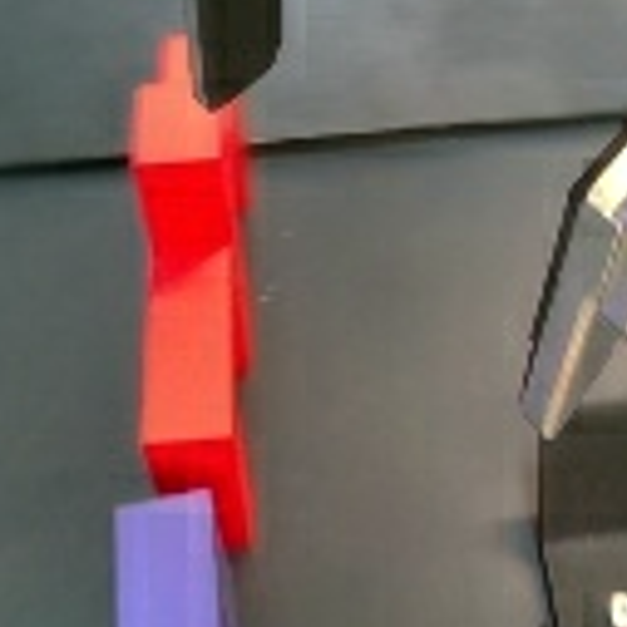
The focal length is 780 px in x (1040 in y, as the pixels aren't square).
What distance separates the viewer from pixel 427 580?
0.30m

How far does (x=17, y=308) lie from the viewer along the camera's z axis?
0.36 m

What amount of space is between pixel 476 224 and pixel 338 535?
0.14 metres

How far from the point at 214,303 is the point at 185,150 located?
42 mm

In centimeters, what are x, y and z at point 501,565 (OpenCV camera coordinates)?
(7.4, 7.5, 30.1)

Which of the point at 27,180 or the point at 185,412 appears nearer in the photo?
the point at 185,412

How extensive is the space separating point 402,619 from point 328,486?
52 millimetres

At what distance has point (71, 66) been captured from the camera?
0.39 metres

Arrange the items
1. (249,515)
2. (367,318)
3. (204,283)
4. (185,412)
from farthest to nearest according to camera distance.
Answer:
(367,318) → (249,515) → (204,283) → (185,412)

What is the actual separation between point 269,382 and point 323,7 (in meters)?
0.15

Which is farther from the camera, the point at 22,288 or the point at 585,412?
the point at 22,288

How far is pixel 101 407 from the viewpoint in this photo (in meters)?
0.34

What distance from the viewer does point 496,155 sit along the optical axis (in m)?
0.40

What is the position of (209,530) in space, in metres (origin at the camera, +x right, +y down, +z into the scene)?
(-0.032, 0.051, 0.240)

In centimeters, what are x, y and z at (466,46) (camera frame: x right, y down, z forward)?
(7.8, -10.2, 39.7)

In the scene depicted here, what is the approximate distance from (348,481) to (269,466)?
0.110 ft

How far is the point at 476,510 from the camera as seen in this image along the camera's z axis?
312 millimetres

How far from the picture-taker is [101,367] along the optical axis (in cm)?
34.8

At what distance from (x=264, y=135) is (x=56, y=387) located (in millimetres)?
141

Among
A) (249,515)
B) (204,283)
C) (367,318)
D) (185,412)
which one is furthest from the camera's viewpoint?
(367,318)

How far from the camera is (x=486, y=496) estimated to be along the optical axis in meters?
0.32

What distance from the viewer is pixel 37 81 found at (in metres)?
0.39

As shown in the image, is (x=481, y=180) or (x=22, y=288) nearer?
(x=22, y=288)
